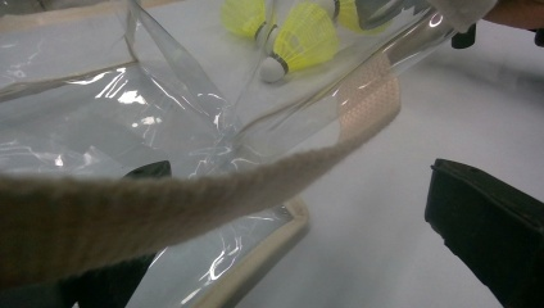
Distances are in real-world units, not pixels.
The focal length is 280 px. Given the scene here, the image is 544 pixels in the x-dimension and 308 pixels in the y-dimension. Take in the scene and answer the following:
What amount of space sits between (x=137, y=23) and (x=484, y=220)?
0.40 meters

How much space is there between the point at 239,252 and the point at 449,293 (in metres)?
0.12

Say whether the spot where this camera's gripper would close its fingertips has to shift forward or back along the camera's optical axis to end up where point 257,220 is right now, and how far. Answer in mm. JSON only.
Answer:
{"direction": "forward", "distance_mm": 56}

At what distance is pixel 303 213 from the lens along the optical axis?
0.18 meters

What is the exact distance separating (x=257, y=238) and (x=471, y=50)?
16.28 inches

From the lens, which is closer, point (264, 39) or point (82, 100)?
point (82, 100)

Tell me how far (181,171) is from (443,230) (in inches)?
6.35

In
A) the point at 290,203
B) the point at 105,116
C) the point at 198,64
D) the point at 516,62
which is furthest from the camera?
the point at 516,62

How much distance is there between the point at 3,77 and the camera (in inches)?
9.85

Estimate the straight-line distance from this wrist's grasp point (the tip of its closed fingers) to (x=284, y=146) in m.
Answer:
0.11

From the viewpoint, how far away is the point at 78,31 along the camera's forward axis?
0.32 metres

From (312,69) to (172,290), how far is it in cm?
25.4

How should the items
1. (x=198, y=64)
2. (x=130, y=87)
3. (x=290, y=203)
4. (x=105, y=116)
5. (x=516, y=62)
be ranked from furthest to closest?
(x=516, y=62)
(x=198, y=64)
(x=130, y=87)
(x=105, y=116)
(x=290, y=203)

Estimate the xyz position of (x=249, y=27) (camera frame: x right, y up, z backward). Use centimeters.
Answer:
(-2.6, 14.5, -31.7)

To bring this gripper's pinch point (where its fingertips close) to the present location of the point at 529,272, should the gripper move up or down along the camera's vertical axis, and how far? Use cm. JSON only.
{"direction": "down", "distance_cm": 1.9}

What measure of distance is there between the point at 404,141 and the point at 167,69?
0.24 metres

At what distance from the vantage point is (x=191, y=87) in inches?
10.53

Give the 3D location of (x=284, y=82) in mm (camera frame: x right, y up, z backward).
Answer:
(12, 74, -288)

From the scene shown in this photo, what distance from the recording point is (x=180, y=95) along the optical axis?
0.846 ft

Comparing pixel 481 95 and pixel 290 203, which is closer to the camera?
pixel 290 203

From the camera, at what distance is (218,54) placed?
0.32 m

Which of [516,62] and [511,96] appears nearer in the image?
[511,96]

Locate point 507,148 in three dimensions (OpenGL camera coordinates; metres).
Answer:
(0.212, 0.006, -0.249)

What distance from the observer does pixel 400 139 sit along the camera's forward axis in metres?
0.24

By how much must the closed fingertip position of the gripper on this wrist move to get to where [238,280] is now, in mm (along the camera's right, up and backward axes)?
(-27, -56, -27)

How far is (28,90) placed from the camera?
9.33 inches

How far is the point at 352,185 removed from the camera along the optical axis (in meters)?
0.20
